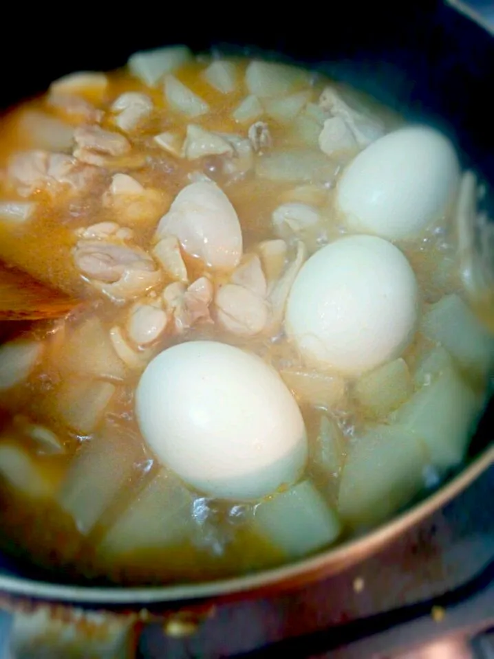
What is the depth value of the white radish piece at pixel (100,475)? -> 273 mm.
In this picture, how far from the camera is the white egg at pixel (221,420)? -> 261 mm.
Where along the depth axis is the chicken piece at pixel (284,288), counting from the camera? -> 297 mm.
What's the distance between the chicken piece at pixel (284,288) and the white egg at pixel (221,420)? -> 58 mm.
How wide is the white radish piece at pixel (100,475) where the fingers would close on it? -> 19 mm.
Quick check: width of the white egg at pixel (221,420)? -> 41 mm.
